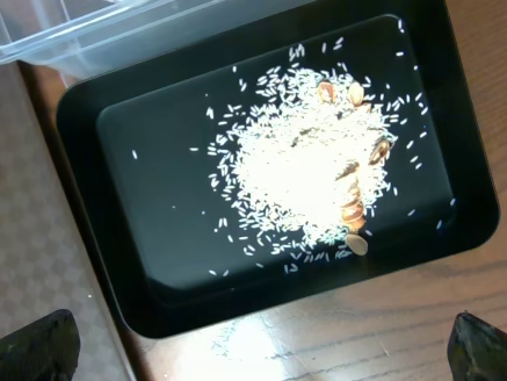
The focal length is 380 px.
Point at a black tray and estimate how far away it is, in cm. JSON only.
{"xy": [131, 112], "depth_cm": 29.4}
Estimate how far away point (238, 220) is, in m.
0.30
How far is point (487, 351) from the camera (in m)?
0.08
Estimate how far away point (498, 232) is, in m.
0.29
